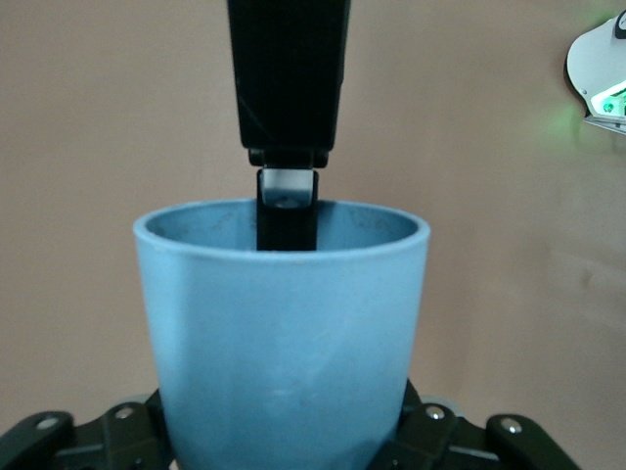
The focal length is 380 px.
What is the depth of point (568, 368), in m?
0.608
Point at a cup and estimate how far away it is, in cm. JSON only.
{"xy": [284, 348], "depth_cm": 8.1}
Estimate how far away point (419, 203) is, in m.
0.611
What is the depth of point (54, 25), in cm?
57.5
